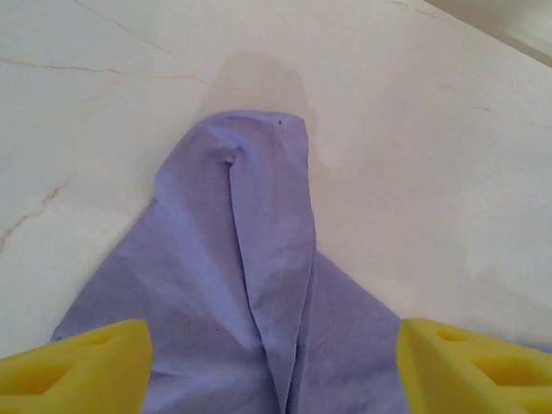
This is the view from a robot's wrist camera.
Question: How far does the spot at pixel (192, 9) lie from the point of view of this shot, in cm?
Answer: 21.5 centimeters.

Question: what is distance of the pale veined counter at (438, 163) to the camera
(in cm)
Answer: 25.4 centimeters.

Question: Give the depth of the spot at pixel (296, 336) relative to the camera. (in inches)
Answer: 7.7 inches.

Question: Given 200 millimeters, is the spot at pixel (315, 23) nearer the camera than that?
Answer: No.

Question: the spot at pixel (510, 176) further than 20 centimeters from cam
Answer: Yes.

